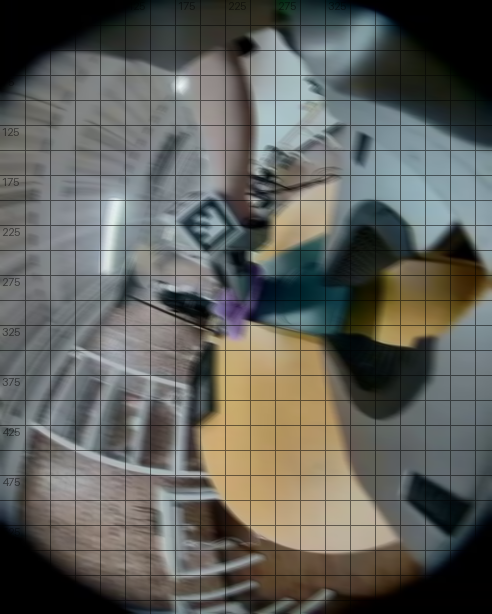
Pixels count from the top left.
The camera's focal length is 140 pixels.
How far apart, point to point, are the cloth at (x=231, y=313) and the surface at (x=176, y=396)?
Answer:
1723 mm
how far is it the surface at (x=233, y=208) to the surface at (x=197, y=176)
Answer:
5426 mm
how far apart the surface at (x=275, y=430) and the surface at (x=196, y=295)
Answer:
2630 mm
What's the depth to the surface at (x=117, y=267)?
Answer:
2609 mm
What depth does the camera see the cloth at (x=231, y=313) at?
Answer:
268 mm
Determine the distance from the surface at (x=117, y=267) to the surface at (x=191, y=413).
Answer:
3643 mm
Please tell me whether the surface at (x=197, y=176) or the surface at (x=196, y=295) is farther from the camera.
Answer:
the surface at (x=197, y=176)
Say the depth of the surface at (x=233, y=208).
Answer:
178 mm
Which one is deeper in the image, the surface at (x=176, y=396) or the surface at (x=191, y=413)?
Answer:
the surface at (x=176, y=396)
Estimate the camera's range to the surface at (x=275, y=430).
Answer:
199 mm
